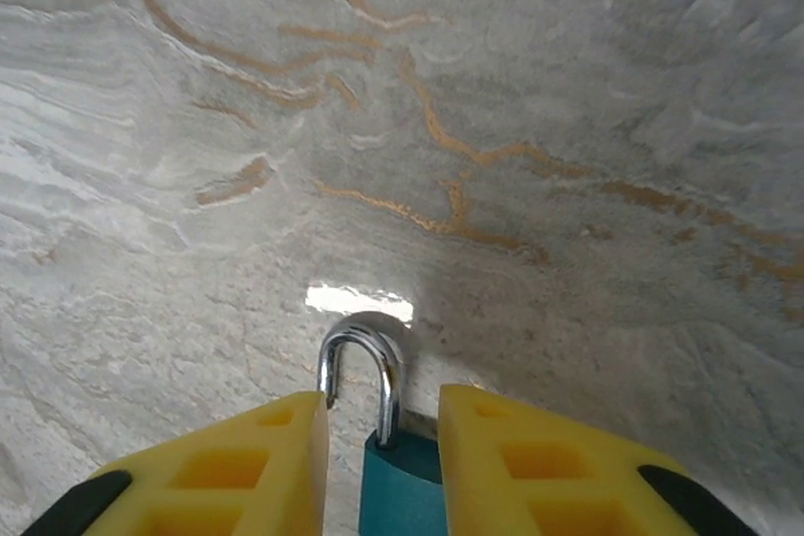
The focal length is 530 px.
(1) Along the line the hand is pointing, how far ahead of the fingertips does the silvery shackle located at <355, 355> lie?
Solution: 2.0 cm
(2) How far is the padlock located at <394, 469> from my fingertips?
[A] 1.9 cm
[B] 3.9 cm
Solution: [A] 1.9 cm
